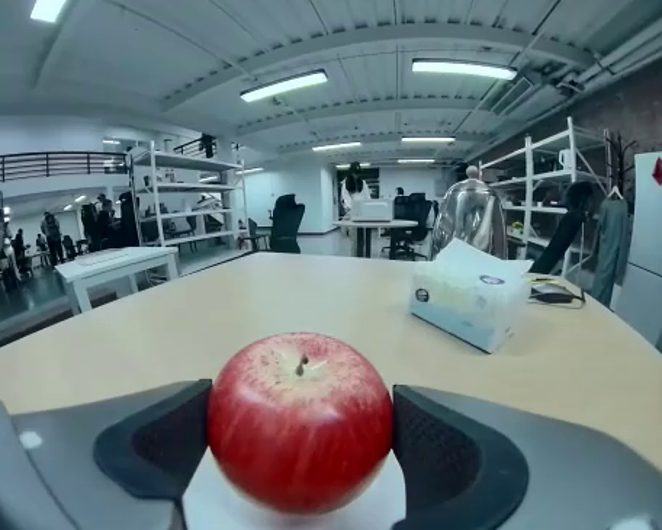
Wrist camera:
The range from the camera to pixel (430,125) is 442 cm.
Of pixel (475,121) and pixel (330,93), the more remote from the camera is pixel (475,121).
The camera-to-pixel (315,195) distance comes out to 546 cm.
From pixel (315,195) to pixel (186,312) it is 546 cm.
